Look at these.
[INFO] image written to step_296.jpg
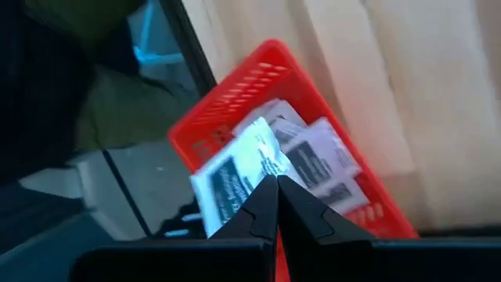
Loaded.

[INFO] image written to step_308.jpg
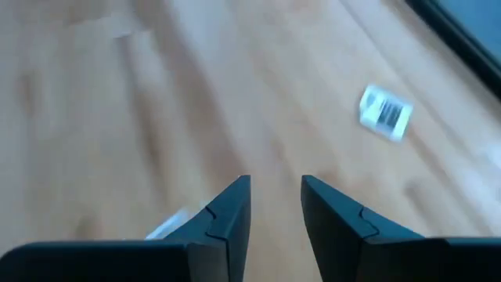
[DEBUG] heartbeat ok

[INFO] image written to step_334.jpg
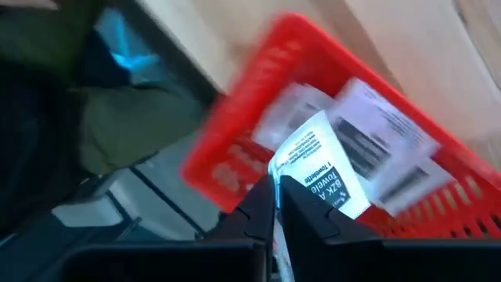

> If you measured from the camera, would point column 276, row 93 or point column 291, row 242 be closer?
Point column 291, row 242
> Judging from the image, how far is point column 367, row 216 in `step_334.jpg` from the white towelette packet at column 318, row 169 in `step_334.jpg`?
~106 mm
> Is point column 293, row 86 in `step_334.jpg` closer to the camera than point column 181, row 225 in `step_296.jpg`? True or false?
True
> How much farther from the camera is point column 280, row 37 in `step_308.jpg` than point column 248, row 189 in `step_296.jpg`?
200 mm
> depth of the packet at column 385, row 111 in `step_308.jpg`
~284 mm
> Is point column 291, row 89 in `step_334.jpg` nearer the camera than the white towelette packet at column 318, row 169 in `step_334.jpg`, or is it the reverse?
The white towelette packet at column 318, row 169 in `step_334.jpg`
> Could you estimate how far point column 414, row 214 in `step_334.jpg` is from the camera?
~167 mm
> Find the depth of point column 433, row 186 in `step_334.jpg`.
~152 mm
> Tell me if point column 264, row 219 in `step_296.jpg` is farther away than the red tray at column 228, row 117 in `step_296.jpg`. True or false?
False
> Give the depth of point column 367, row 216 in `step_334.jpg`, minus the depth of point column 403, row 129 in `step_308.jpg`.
-98 mm
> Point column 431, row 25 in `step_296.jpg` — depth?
~152 mm
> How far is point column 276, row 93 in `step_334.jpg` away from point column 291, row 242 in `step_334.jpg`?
~89 mm
